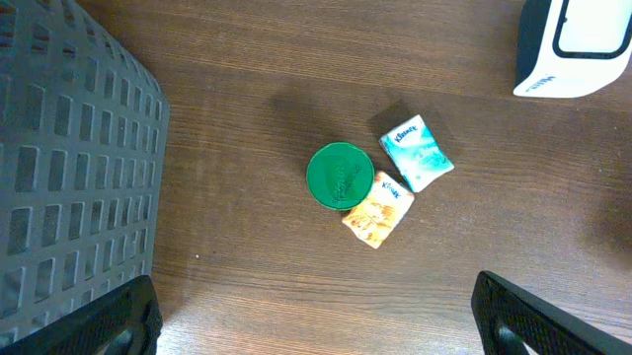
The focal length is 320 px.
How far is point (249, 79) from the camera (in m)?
0.399
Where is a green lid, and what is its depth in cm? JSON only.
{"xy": [341, 173], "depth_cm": 31.0}
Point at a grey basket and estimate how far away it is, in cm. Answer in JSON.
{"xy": [84, 106], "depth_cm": 24.0}
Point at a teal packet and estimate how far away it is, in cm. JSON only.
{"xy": [409, 144], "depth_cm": 36.1}
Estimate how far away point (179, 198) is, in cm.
39.9
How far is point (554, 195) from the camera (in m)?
0.384
